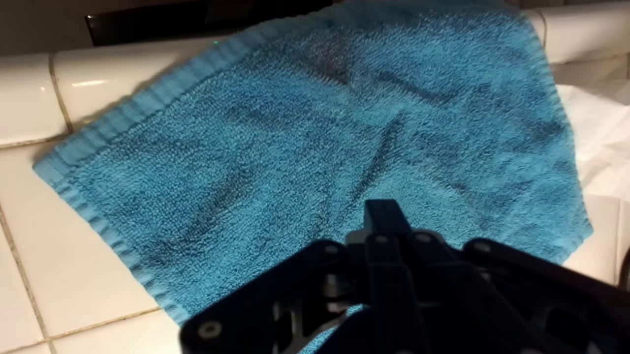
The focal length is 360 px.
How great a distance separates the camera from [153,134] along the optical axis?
0.626 feet

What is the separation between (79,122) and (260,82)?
9.4cm

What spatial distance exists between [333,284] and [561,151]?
248 millimetres

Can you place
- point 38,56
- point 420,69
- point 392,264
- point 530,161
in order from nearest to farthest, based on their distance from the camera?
point 392,264 < point 38,56 < point 420,69 < point 530,161

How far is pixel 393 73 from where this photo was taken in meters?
0.227

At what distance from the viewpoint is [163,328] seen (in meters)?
0.216

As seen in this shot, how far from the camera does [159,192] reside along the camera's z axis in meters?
0.198

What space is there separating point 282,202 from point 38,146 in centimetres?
12.8

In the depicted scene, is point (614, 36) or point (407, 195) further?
point (614, 36)

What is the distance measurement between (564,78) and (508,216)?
0.112m

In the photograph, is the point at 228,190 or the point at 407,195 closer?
the point at 228,190

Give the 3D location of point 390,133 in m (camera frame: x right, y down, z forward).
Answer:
(0.047, -0.029, 0.234)

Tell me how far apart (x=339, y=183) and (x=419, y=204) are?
6.4 cm

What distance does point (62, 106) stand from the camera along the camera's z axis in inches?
7.05

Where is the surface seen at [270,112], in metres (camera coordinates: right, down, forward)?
(-0.027, -0.038, 0.209)

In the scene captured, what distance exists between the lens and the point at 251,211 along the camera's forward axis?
21.4cm

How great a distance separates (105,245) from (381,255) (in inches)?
6.24

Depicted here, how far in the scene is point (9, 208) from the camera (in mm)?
180

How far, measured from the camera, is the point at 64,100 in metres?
0.179

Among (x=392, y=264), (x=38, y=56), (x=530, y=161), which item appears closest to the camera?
(x=392, y=264)

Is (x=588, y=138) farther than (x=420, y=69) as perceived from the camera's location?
Yes

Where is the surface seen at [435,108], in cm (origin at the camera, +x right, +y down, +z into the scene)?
(7.9, -4.6, 24.1)

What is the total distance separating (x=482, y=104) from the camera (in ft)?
0.822
